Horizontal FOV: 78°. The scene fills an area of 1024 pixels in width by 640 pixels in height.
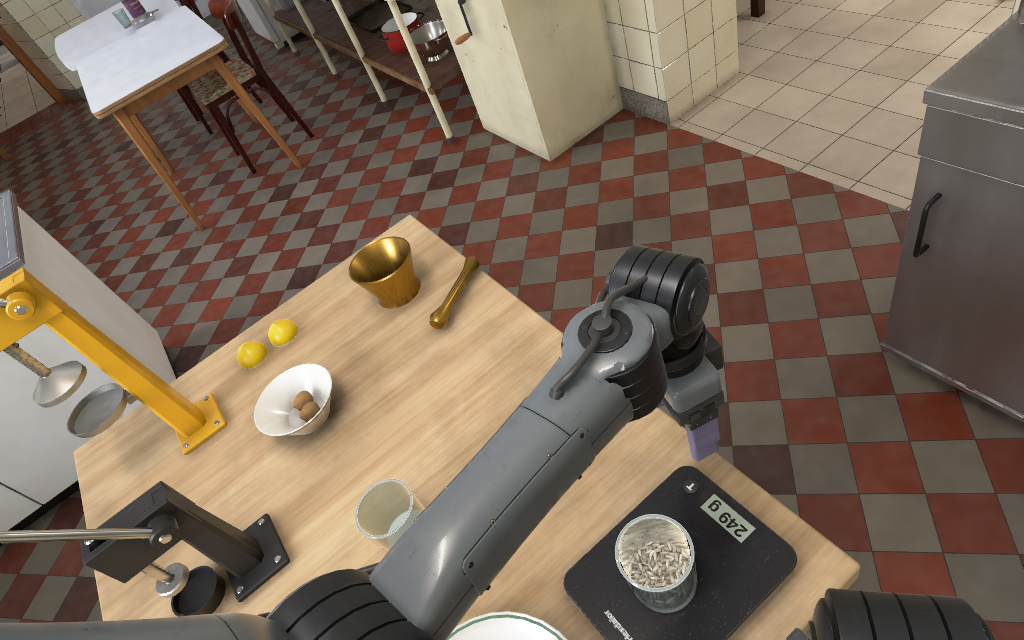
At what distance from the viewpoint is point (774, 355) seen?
1.861 metres

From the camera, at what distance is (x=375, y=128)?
11.805 feet

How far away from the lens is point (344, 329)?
118.3 cm

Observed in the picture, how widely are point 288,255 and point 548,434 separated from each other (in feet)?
9.265

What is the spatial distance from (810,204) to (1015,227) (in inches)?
42.41

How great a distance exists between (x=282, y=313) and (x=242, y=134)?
334.9 cm

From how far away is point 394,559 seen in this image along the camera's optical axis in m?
0.400

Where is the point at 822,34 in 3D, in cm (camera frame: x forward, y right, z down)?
(286.8, 142.0, -130.5)

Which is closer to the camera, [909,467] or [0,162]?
[909,467]

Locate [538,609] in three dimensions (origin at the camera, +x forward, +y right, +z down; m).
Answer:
(0.745, 0.031, 0.344)

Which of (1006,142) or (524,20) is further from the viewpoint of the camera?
(524,20)

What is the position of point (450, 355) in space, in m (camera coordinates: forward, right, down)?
(1.057, -0.104, 0.060)

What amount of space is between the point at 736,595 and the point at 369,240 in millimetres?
2474

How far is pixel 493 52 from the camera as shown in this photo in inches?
103.82

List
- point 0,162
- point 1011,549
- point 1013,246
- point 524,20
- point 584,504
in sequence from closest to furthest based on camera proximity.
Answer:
point 584,504, point 1013,246, point 1011,549, point 524,20, point 0,162

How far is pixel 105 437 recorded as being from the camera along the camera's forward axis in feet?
3.896

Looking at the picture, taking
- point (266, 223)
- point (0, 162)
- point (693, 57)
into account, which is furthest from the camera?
point (0, 162)

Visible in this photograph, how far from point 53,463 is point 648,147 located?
2.581 m

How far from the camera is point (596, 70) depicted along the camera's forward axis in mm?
2759

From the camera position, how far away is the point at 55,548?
222.3 centimetres

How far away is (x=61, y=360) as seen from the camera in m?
2.060

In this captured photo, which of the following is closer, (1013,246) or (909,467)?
(1013,246)

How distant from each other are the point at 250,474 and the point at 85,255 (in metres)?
3.402
